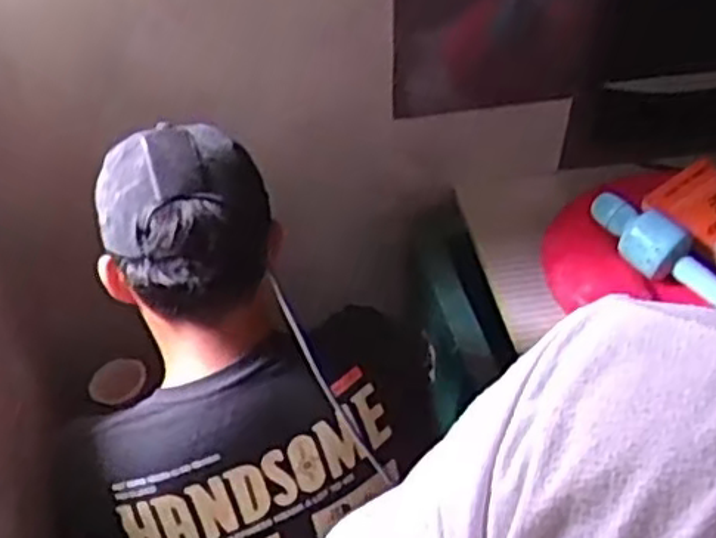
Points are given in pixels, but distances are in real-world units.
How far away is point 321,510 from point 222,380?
0.18 m

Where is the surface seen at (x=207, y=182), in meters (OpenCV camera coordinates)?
(-0.151, -0.087, 0.883)

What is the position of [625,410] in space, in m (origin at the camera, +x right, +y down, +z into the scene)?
(0.082, 0.043, 0.268)

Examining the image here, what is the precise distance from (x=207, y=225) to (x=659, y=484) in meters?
0.68

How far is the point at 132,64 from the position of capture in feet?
4.37

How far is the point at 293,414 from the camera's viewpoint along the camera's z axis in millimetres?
955

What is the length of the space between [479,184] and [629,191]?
0.25 metres

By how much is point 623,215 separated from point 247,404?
1.976 ft

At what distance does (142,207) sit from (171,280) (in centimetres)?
7.8

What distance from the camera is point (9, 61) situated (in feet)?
4.23

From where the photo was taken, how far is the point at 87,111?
141.7cm

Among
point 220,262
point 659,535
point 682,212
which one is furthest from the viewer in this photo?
point 682,212

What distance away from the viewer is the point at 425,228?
5.011ft

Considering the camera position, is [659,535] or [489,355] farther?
[489,355]

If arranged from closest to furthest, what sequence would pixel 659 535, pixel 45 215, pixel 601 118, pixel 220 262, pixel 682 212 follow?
1. pixel 659 535
2. pixel 220 262
3. pixel 682 212
4. pixel 601 118
5. pixel 45 215

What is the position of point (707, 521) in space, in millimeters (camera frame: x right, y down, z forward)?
(97, 70, 241)

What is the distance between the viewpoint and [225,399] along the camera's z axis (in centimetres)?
93.4

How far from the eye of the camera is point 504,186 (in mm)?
1461

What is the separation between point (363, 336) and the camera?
117.0 cm

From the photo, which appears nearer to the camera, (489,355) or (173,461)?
(173,461)

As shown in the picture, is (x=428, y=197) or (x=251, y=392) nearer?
(x=251, y=392)

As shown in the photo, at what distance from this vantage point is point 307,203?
1.51 metres

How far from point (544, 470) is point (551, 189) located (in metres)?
1.25
